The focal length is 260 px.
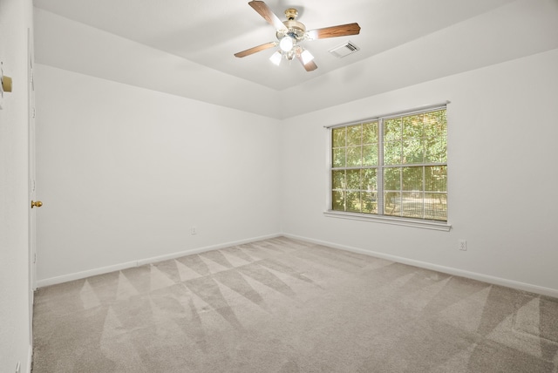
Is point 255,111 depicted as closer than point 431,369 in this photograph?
No

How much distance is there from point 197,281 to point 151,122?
2.40m

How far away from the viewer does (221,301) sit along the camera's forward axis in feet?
8.70

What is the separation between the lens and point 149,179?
3.90m

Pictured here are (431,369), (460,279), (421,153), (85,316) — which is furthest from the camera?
(421,153)

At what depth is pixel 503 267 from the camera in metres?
3.04

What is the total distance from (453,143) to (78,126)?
4.81 metres

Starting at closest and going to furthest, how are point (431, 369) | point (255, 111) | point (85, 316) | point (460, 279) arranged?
point (431, 369) < point (85, 316) < point (460, 279) < point (255, 111)

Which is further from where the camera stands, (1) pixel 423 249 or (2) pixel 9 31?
(1) pixel 423 249

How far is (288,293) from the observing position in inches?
112

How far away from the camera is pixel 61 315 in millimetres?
2389

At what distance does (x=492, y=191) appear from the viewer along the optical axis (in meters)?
3.13

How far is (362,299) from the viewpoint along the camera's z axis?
2.69 metres

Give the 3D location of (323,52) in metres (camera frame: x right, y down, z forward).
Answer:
(0.58, -1.76, 3.45)

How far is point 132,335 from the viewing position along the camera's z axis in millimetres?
2062

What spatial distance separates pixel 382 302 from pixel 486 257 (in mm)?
1597

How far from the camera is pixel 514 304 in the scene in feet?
8.43

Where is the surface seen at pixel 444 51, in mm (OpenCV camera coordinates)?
(1976, -1611, 3131)

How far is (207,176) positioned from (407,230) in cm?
332

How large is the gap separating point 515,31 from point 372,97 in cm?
180

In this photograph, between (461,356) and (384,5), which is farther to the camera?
(384,5)

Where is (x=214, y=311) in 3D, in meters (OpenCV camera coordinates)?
(-0.61, 1.17, 2.44)

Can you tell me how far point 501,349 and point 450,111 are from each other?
2.74m
